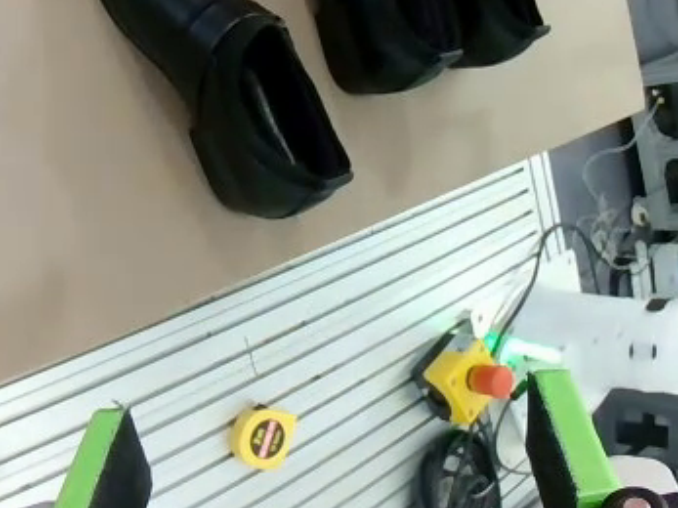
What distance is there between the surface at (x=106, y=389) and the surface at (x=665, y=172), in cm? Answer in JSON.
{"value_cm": 247.9}
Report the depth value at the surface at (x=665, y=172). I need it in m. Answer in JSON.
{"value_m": 2.547}
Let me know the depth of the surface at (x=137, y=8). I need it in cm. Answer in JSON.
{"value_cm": 41.1}
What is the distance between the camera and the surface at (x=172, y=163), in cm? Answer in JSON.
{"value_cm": 47.5}
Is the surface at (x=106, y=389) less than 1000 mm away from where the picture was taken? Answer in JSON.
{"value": true}
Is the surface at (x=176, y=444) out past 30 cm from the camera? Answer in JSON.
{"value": true}
